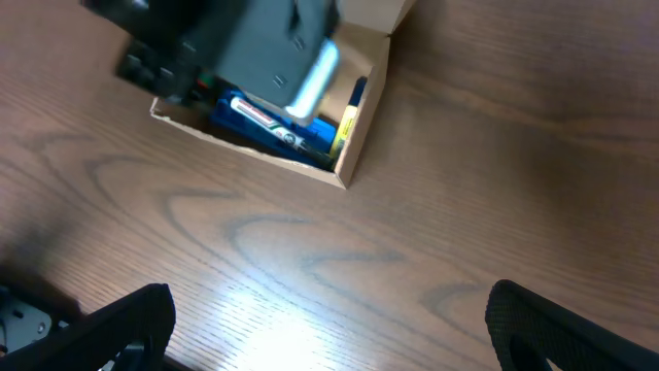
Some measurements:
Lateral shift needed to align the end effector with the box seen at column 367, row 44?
3.8 centimeters right
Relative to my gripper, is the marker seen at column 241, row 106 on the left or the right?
left
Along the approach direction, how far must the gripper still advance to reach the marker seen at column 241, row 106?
29.9 centimeters
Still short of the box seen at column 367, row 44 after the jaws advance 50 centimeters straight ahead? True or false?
false
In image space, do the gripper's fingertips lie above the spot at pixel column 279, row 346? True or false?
true
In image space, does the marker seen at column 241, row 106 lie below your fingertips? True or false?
false
